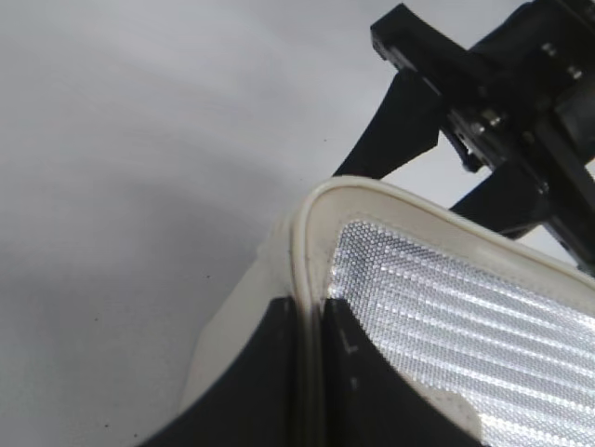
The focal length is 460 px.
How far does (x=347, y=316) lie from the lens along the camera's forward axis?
0.10 metres

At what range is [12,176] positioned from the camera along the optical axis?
25.5 centimetres

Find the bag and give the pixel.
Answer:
(446, 280)

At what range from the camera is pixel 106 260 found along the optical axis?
252 millimetres

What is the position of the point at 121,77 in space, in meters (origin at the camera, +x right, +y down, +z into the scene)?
(-0.116, -0.086, 0.303)

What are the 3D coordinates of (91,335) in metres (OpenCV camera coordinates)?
(-0.105, 0.065, 0.234)

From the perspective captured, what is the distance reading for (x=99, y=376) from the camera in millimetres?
228

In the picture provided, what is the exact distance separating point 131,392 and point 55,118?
165 millimetres

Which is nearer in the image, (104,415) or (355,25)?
(104,415)

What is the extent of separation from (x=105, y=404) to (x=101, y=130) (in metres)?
0.16

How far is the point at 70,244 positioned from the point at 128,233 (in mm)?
30

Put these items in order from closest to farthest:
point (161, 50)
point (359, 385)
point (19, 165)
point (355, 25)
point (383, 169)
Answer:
point (359, 385)
point (383, 169)
point (19, 165)
point (161, 50)
point (355, 25)

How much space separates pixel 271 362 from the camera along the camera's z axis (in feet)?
0.28

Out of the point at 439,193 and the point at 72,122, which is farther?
the point at 439,193

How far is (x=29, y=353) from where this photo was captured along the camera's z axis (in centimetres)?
22.3

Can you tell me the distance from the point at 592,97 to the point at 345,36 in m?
0.25

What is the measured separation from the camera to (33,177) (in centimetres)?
25.8

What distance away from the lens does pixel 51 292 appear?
237 millimetres
